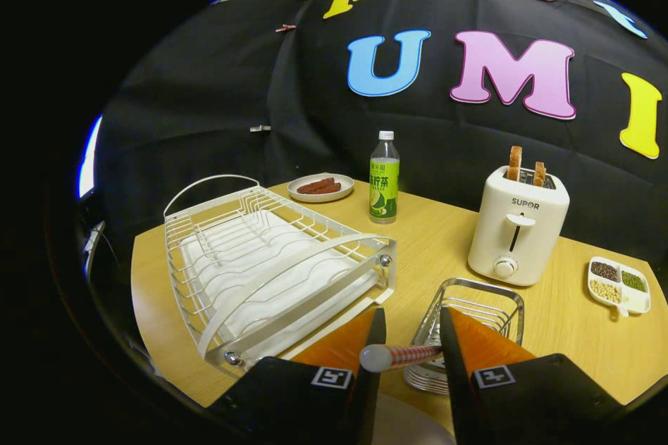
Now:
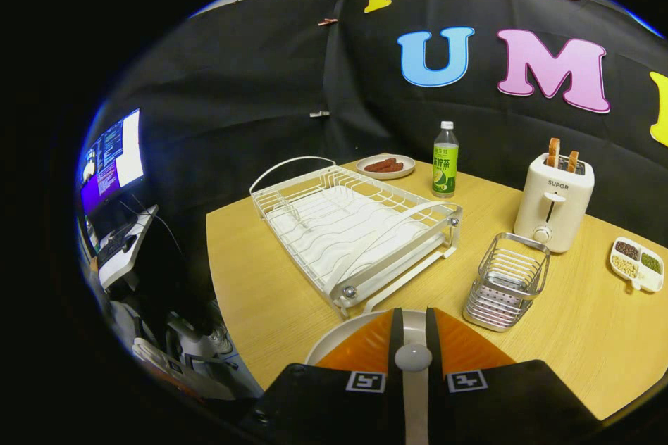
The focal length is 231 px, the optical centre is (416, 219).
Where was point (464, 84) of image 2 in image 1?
[413, 92]
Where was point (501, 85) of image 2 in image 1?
[454, 92]
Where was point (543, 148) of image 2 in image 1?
[501, 159]
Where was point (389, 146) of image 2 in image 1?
[329, 164]
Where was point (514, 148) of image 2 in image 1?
[467, 162]
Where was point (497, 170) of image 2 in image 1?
[447, 188]
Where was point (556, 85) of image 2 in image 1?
[516, 90]
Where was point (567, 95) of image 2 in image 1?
[528, 101]
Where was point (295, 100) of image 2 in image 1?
[237, 112]
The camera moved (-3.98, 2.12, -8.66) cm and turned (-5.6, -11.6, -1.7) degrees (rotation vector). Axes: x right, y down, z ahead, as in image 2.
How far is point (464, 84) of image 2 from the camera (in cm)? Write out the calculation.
In image 1: (413, 92)
Lens distortion: too large to triangulate
Depth ≈ 60.9 cm
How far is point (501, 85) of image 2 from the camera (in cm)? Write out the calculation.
In image 1: (454, 92)
Lens distortion: too large to triangulate
Depth ≈ 54.7 cm
